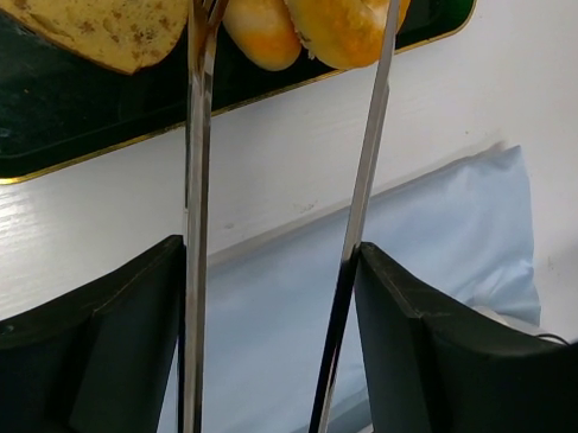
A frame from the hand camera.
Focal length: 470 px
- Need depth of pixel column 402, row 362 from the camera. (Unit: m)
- 0.084 m
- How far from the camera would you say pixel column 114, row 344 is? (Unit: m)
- 0.091 m
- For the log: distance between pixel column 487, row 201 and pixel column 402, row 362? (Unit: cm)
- 27.2 cm
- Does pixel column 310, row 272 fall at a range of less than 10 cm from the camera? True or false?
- False
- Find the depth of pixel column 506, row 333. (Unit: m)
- 0.075 m
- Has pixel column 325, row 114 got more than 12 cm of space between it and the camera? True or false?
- True
